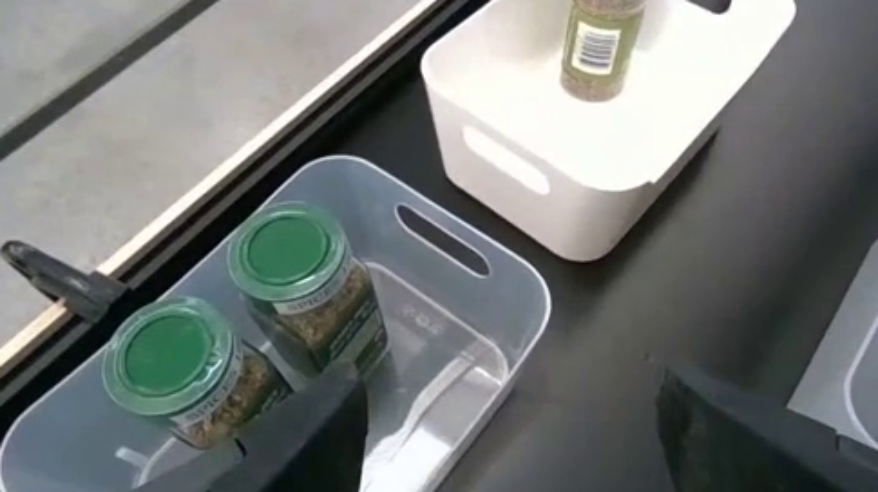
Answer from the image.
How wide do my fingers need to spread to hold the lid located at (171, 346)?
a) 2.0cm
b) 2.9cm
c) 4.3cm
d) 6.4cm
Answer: c) 4.3cm
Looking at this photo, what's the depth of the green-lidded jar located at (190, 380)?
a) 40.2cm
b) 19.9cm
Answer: b) 19.9cm
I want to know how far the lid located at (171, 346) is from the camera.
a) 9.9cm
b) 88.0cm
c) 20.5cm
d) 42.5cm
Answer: c) 20.5cm
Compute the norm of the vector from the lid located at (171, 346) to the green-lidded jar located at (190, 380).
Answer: 1.6cm
